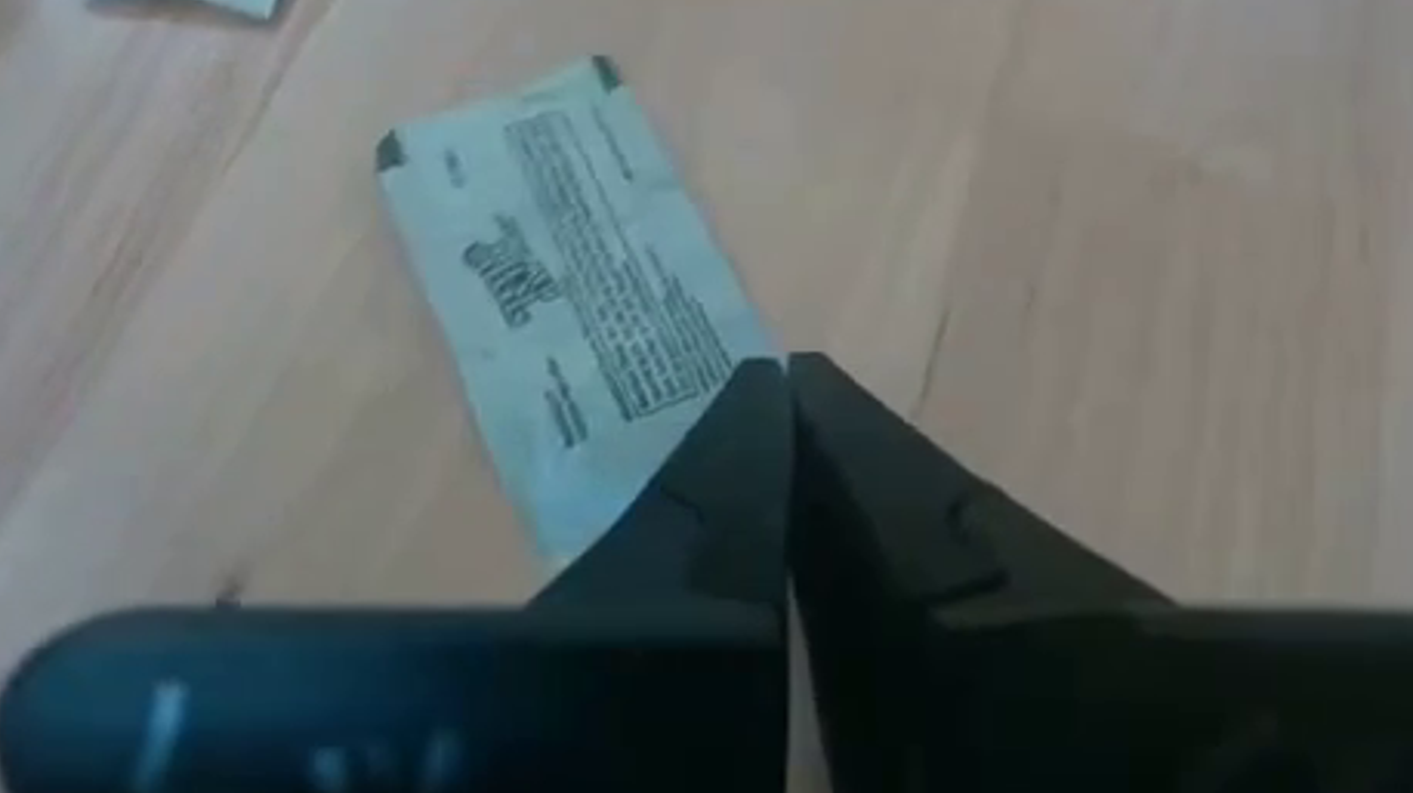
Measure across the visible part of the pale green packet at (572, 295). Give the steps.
Real size ≈ 3.3 cm
Endpoints: (455, 360), (704, 224)
Size in pixels = √((704 − 455)² + (360 − 224)²) = 284 px
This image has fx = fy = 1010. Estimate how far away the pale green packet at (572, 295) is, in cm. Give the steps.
Depth = focal length × real size ÷ size in pixels = 1010 × 3.3 ÷ 284 = 11.7 cm
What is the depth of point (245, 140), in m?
0.132
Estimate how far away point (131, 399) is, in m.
0.117
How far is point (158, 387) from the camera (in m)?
0.117
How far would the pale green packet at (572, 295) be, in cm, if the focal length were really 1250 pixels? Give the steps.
Depth = focal length × real size ÷ size in pixels = 1250 × 3.3 ÷ 284 = 14.5 cm
